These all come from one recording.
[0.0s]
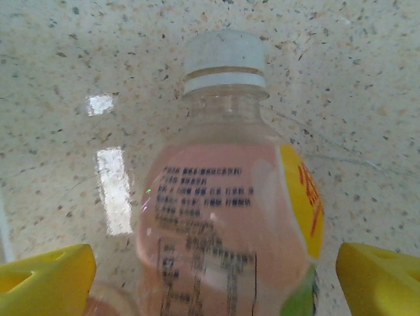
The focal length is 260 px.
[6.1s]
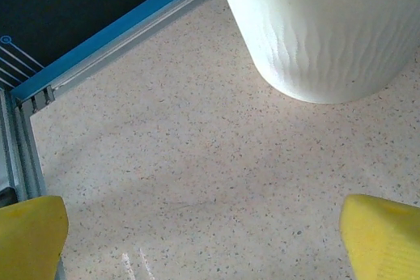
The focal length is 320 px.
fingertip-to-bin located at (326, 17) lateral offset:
4 inches to the right.
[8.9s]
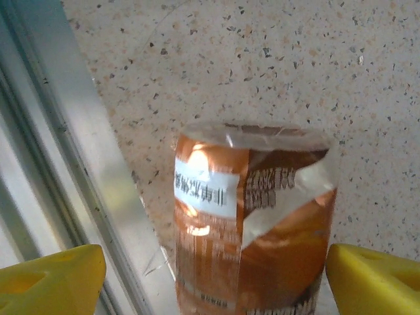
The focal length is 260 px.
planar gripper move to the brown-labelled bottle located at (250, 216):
0 inches to the right; 1 inch up.
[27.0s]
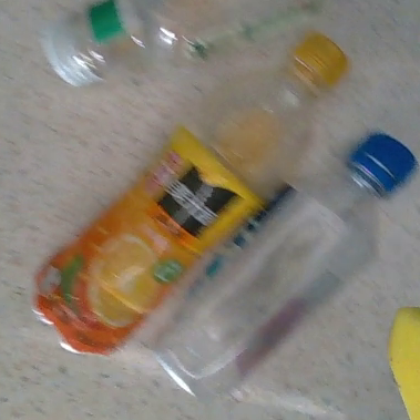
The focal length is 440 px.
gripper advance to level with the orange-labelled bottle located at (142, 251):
4 inches.
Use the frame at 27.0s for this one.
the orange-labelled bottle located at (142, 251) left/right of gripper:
Left.
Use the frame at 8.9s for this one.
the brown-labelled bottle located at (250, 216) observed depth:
3 inches.
